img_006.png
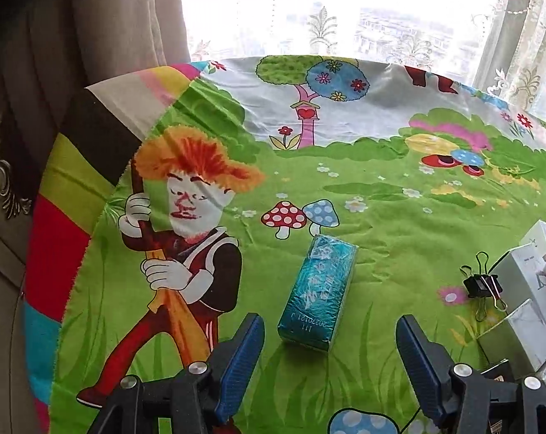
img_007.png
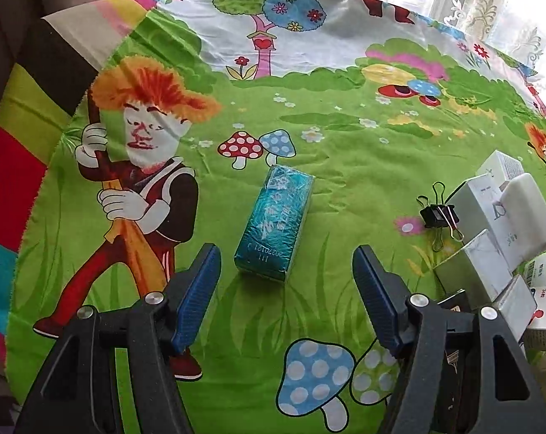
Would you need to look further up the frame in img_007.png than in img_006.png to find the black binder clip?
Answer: yes
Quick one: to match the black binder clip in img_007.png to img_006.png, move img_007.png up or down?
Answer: down
